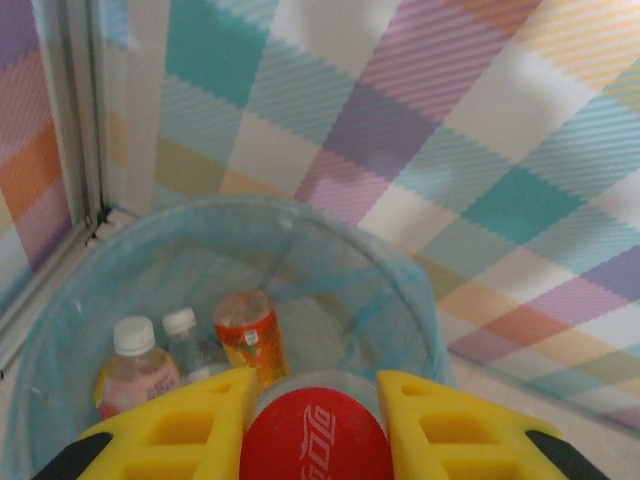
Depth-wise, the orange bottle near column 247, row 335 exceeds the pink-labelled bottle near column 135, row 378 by 5cm.
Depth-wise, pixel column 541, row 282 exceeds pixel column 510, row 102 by 17cm.
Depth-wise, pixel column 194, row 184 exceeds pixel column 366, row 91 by 15cm.
